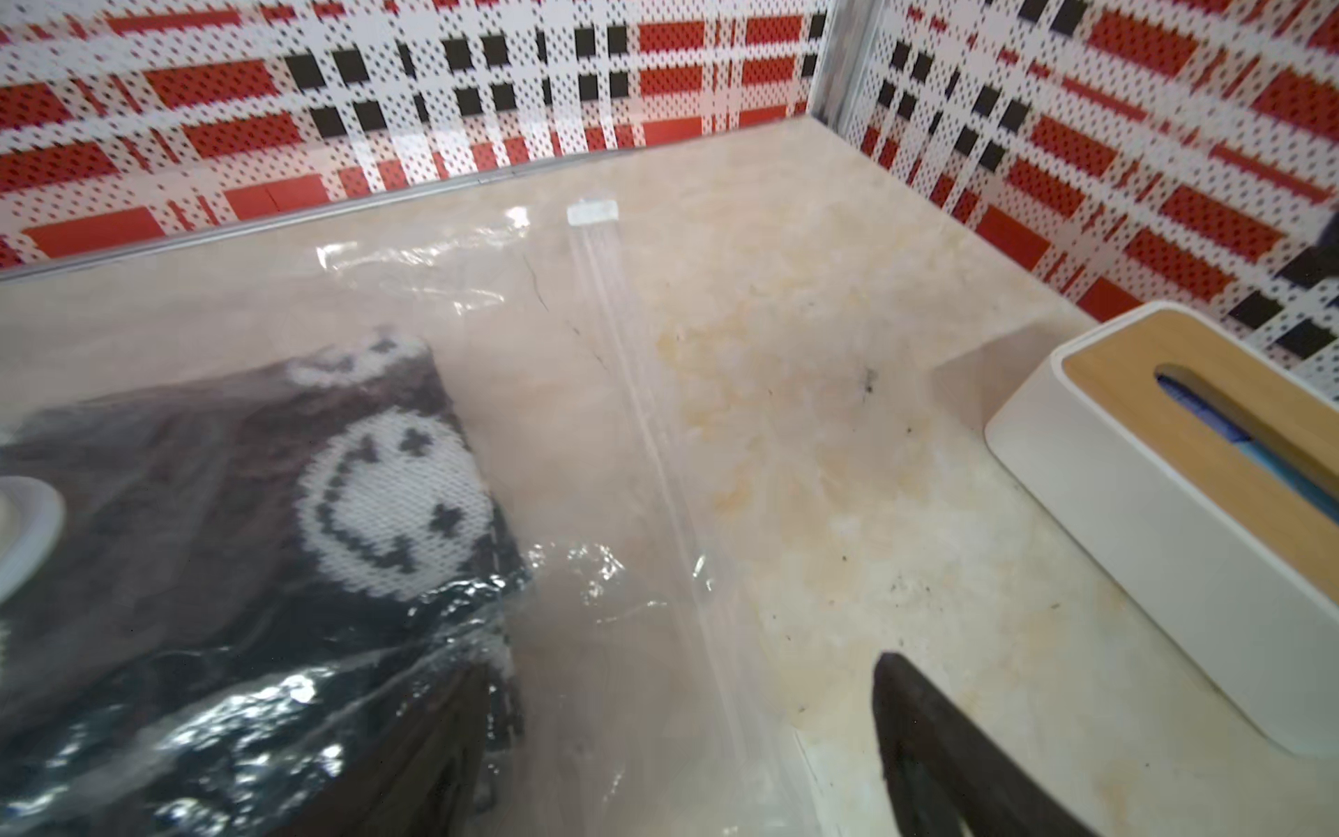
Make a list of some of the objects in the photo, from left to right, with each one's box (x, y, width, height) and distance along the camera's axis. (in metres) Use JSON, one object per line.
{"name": "black smiley face cloth", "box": [0, 332, 527, 503], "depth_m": 0.145}
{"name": "clear plastic zip bag", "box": [0, 202, 817, 633], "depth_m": 0.160}

